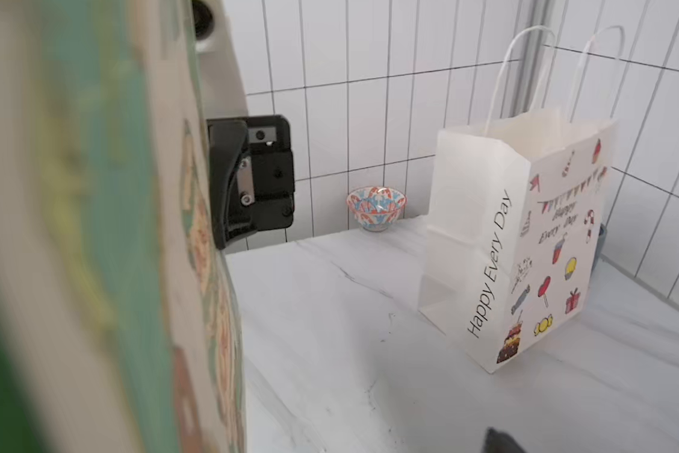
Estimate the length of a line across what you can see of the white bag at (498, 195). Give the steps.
True size: about 23.1 cm
Endpoints: (432, 183), (601, 214)
Size in pixels = sqrt((601 - 432)^2 + (214 - 183)^2) = 172 px
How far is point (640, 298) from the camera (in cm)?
62.2
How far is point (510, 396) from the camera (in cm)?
49.1
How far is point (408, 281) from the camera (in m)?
0.677
